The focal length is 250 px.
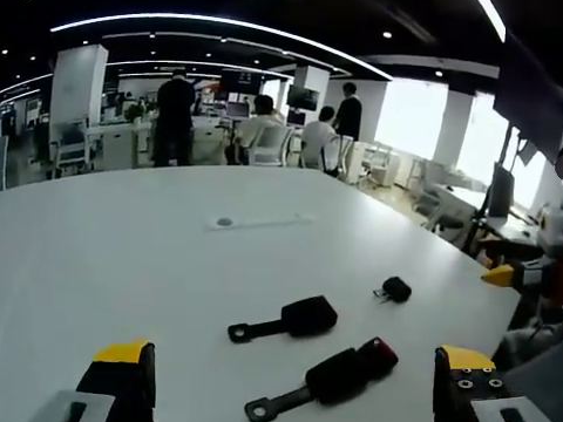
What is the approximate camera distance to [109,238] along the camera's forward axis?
45.6 cm

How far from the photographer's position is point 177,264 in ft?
1.400

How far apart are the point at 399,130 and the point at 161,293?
19.562 ft

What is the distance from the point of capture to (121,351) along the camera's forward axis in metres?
0.078

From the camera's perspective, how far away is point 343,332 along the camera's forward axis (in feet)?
1.105

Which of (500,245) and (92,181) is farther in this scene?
(92,181)

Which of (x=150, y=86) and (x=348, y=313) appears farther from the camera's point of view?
(x=150, y=86)

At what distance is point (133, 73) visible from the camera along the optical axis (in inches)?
177.13

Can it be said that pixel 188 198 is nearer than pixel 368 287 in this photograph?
No

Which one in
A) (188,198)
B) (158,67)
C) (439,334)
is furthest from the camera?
(158,67)

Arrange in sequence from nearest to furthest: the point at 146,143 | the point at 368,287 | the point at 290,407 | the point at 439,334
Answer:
the point at 290,407 → the point at 439,334 → the point at 368,287 → the point at 146,143

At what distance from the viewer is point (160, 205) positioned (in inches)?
25.18

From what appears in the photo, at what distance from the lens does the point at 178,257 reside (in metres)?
0.449

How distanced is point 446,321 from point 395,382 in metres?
0.205

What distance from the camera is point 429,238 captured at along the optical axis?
29.27 inches

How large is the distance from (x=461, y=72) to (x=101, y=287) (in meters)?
6.084

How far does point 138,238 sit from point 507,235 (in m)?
1.234

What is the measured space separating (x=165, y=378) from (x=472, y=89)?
19.262 ft

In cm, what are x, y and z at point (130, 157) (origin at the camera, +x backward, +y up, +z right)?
(-252.9, 66.3, -179.6)

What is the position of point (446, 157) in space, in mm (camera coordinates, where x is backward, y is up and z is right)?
(-4259, 1175, 3386)

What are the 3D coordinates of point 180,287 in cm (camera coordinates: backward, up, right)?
(-37.4, -12.4, -17.0)

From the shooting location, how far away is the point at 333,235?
641mm

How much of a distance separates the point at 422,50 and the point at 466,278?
4950 mm
